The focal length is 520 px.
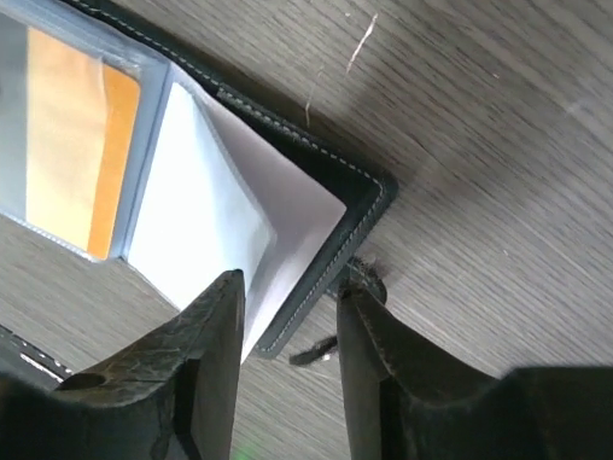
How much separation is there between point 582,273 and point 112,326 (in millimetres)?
209

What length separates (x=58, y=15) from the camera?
0.143 meters

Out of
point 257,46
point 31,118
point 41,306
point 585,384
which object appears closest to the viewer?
point 585,384

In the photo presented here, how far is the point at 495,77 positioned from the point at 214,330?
8.8cm

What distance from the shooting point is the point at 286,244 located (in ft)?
0.545

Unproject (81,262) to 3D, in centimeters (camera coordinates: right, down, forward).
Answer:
(-10.1, 1.5, 23.2)

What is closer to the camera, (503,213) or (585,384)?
(585,384)

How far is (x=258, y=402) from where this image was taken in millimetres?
259

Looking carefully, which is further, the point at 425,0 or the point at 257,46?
the point at 257,46

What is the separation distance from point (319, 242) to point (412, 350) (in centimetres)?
7.7

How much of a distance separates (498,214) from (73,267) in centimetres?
18.5

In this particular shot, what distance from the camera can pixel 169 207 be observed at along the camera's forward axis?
0.177m

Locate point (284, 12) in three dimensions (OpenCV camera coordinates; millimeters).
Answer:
(-6, -55, 132)

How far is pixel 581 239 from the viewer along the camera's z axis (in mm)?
146

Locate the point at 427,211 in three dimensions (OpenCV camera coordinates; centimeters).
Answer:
(3.6, -0.5, 15.6)

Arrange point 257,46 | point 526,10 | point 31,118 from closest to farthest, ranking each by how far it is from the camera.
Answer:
point 526,10 < point 257,46 < point 31,118

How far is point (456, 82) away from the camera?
13.0cm

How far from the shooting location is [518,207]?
14.6cm

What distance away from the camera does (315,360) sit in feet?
0.728

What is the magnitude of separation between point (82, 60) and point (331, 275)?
10.1cm

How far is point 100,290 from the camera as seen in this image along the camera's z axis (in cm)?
24.1

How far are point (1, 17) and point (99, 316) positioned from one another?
0.154 metres

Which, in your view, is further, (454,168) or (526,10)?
(454,168)
